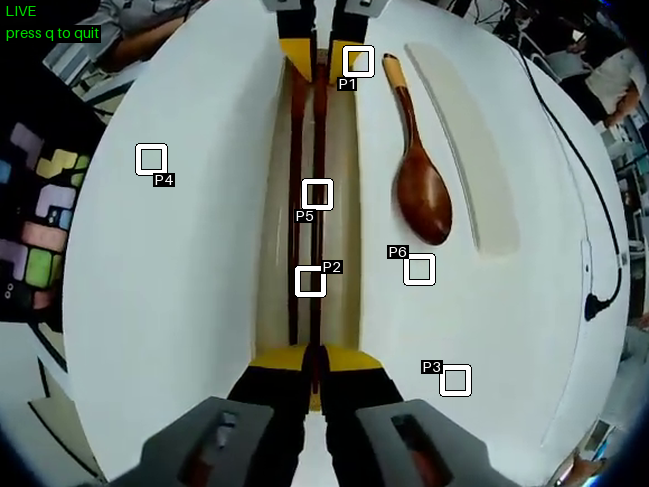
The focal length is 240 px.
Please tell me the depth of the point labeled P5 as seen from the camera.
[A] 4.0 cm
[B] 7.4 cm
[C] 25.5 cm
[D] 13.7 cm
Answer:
[D] 13.7 cm
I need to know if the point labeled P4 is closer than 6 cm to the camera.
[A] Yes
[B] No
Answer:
[B] No
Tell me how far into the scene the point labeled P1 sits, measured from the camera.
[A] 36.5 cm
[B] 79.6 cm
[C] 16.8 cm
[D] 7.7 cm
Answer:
[C] 16.8 cm
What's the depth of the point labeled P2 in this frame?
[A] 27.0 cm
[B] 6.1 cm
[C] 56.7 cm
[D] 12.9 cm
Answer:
[D] 12.9 cm
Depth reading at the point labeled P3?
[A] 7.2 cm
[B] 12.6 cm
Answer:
[B] 12.6 cm
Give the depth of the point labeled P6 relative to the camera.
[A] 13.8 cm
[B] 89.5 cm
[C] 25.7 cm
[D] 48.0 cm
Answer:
[A] 13.8 cm
